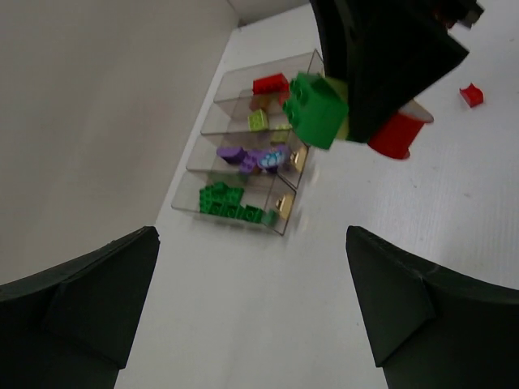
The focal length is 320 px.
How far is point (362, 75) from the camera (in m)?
0.18
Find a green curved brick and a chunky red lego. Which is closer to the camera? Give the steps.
Green curved brick: at (316, 111), depth ~ 19.6 cm
Chunky red lego: at (473, 95), depth ~ 41.6 cm
Comparison: 19.6 < 41.6
Answer: green curved brick
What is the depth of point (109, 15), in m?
0.59
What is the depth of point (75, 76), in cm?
54.9
